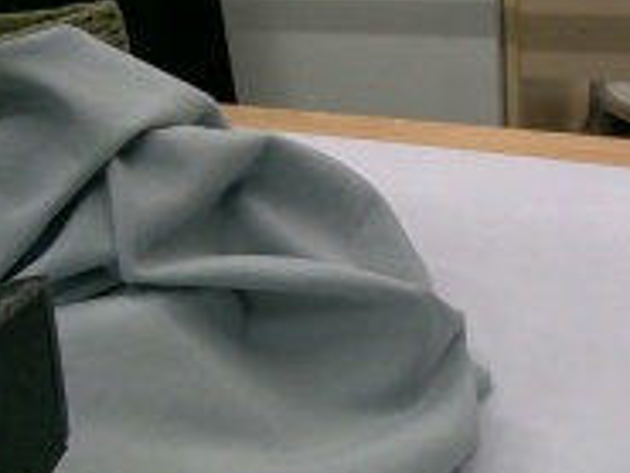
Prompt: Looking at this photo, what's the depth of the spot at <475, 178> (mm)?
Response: Looks like 461 mm.

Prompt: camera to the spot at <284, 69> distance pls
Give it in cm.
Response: I'd estimate 192.2 cm.

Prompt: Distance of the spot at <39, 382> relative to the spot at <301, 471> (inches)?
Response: It comes to 5.2 in.

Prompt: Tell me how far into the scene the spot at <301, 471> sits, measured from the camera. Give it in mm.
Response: I'd say 207 mm.

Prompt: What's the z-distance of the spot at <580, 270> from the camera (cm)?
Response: The camera is 35.4 cm from the spot at <580, 270>.

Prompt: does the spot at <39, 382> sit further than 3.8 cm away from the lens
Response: Yep.

